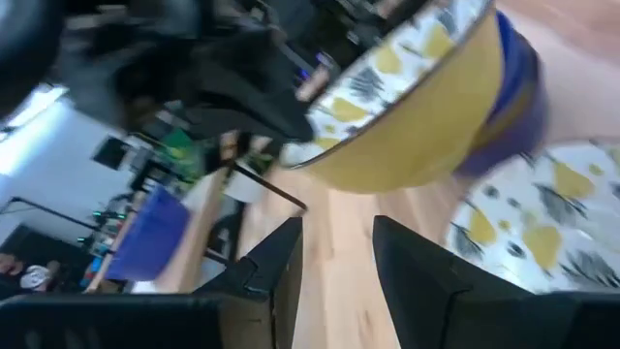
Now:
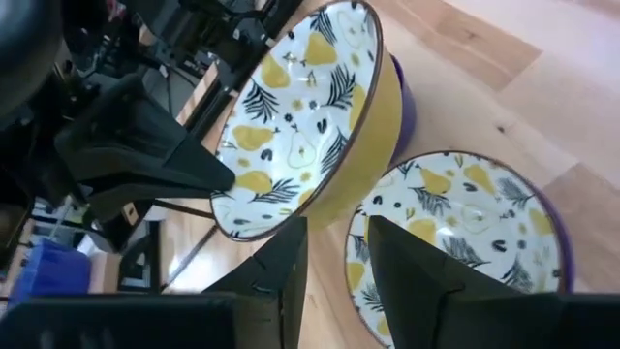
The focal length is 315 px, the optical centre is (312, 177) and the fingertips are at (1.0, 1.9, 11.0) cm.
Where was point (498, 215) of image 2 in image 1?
out of view
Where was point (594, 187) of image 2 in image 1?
out of view
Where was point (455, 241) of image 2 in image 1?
[588, 259]
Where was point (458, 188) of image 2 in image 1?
[604, 192]
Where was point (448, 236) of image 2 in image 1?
[577, 251]
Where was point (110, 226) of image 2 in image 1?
[209, 158]
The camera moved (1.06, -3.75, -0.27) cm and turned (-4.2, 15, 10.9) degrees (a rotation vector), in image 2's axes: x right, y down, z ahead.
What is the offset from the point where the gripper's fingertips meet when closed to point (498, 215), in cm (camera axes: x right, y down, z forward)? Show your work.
Match in image 1: out of view, so can't triangulate
Depth ≈ 18.7 cm
Right of the camera ≈ 11.2 cm
Down from the camera ≈ 2.3 cm
From the fingertips = (right, down, depth) - fingertips = (11.2, 2.3, 18.7) - (1.0, 1.9, 11.0) = (10.2, 0.4, 7.7) cm
Would the fingertips close on that exact spot? no
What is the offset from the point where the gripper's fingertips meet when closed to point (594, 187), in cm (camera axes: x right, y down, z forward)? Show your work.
Match in image 1: out of view, so can't triangulate
Depth ≈ 17.8 cm
Right of the camera ≈ 16.2 cm
Down from the camera ≈ 0.6 cm
From the fingertips = (right, down, depth) - fingertips = (16.2, 0.6, 17.8) - (1.0, 1.9, 11.0) = (15.2, -1.3, 6.8) cm
Would the fingertips close on that exact spot? no
